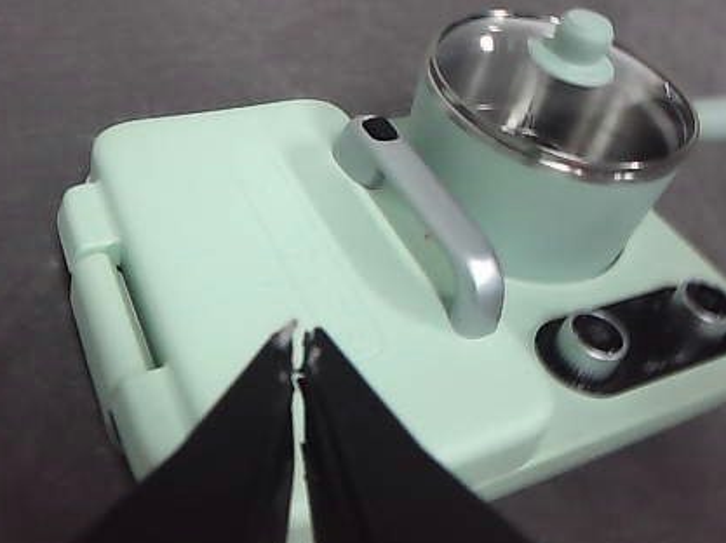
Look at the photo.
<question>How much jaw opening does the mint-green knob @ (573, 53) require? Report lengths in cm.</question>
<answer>4 cm</answer>
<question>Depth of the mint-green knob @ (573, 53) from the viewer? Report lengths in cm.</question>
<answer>44 cm</answer>
